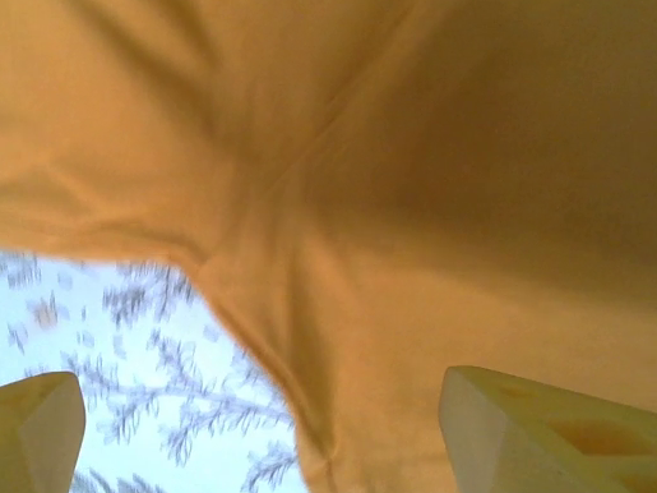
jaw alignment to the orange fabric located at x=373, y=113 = Right 3.5 cm and up 3.3 cm
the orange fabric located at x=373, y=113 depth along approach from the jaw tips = 7.8 cm
